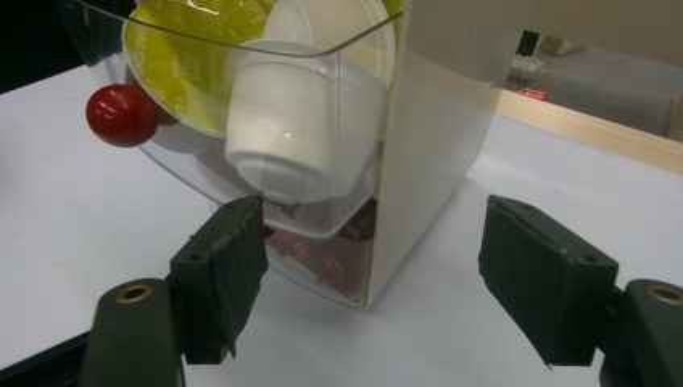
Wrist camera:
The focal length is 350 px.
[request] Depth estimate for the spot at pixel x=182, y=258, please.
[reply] 6.7 centimeters
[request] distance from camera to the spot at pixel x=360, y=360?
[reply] 18.5 centimeters
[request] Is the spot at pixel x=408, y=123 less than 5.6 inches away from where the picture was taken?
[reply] yes
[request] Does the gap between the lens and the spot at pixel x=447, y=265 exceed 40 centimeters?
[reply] no
